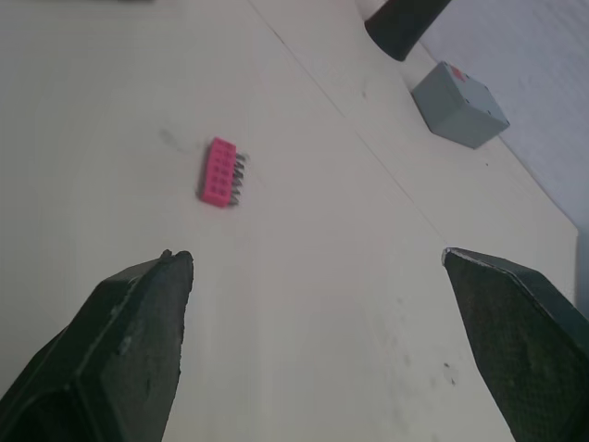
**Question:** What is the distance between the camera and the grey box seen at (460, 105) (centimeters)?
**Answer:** It's 44.7 cm away.

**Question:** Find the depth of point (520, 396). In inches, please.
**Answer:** Point (520, 396) sits about 2.7 in away.

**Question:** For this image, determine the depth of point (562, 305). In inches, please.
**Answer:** The camera is 2.5 in from point (562, 305).

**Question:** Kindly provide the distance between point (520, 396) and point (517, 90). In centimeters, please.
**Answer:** They're about 69.0 cm apart.

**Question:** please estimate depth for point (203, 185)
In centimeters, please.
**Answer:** Somewhere near 21.6 cm.

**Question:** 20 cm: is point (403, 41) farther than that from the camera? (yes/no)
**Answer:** Yes.

